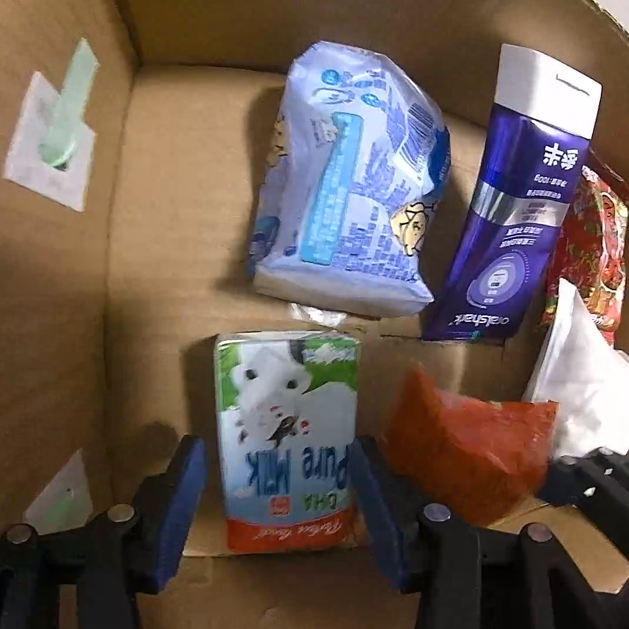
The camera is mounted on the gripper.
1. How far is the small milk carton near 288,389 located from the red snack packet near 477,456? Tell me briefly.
Looks like 0.060m.
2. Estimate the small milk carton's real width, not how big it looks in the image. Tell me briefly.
0.042m, roughly.
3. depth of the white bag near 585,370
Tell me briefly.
Roughly 0.114m.
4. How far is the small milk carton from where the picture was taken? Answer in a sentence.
I'd say 0.104m.
